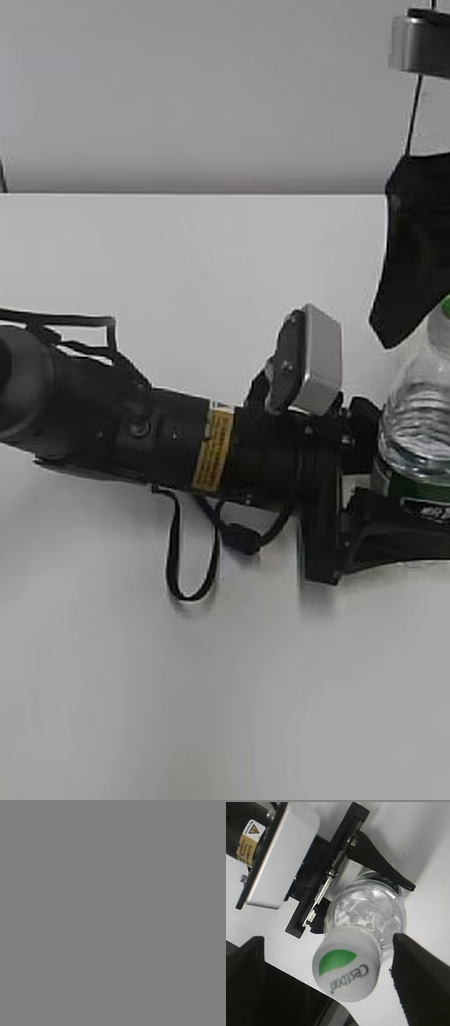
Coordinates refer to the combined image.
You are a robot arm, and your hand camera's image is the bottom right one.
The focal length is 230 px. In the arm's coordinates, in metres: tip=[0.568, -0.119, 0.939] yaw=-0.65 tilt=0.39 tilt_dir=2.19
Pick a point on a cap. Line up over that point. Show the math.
Cap: at (344, 970)
Spot straight below the gripper: (329, 953)
Gap right in the picture ≈ 0.014 m
Gap up in the picture ≈ 0.004 m
Picture right, in the arm's axes = (cos(yaw), sin(yaw)) = (cos(-0.65), sin(-0.65)) = (0.796, -0.605)
Picture up, in the arm's axes = (-sin(yaw), cos(yaw)) = (0.605, 0.796)
Move = gap right × picture right + gap up × picture up = 0.014 × (0.796, -0.605) + 0.004 × (0.605, 0.796) = (0.014, -0.005) m
Target = tip + move = (0.568, -0.119) + (0.014, -0.005) = (0.582, -0.124) m
Length of the move = √(0.014² + (-0.005)²) = 0.015 m
Lined up before the move (within 0.02 m)? 0.015 < 0.02, so yes
